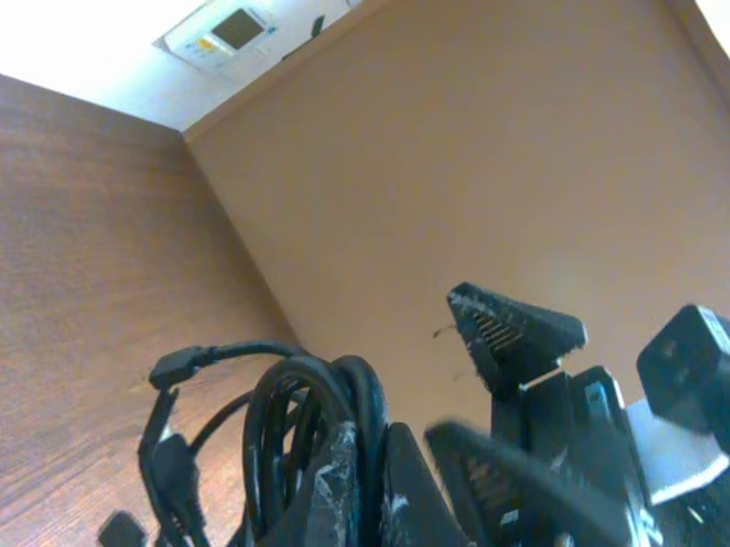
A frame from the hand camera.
Verify: point column 29, row 254 has smaller depth from the camera than point column 350, row 345. Write 1 for yes and 0 for no. Answer: 1
Verify: point column 689, row 319 has smaller depth from the camera than point column 422, row 177. Write 1 for yes and 0 for no. Answer: 1
Length of the straight line joining point column 422, row 177 and point column 350, row 345? No need to be exact. Don't use digits. Answer: Thirty-two centimetres
Compute the norm of the vector from point column 603, row 64 to point column 525, row 75. No need to be exact. Don't use digits. Answer: Twelve centimetres
how far away is point column 603, row 64 from the camera in this shot
No need to be exact. Don't use digits. Answer: Seventy-five centimetres
camera to point column 195, row 104 distance pls
No need to be exact. Don't use digits. Answer: Eighty-four centimetres
I'd like the distance from the camera to point column 525, row 75. No need to be exact. Don't use digits. Answer: Seventy-eight centimetres
How far is it from point column 689, row 319 over to point column 195, row 104? No need to be exact. Don't use digits. Answer: Eighty-two centimetres
